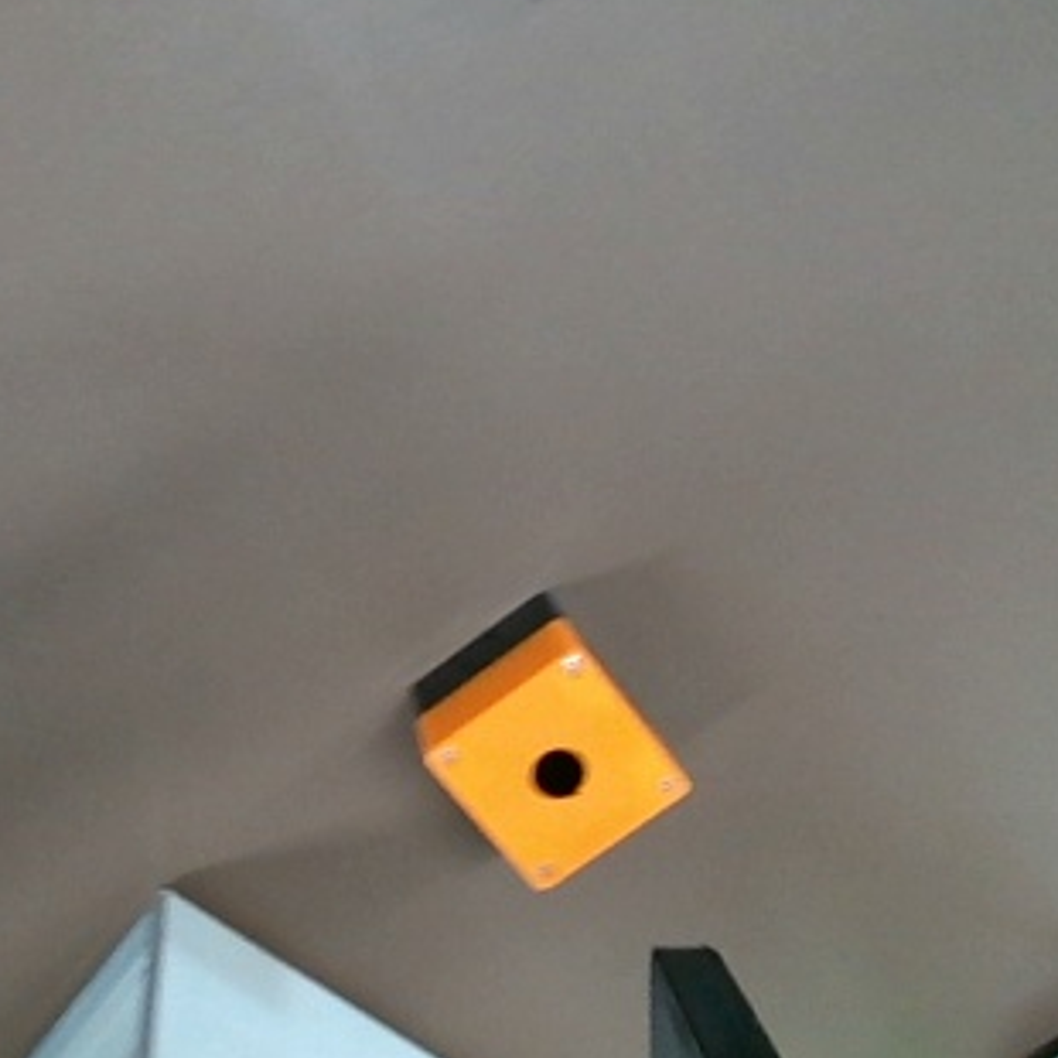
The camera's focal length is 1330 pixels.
<question>What's the z-distance of the orange box at (534, 738) from the camera? I need it in mm.</question>
<answer>497 mm</answer>
<question>To grasp the orange box at (534, 738), what opening width is needed? I need it in mm.</question>
<answer>75 mm</answer>
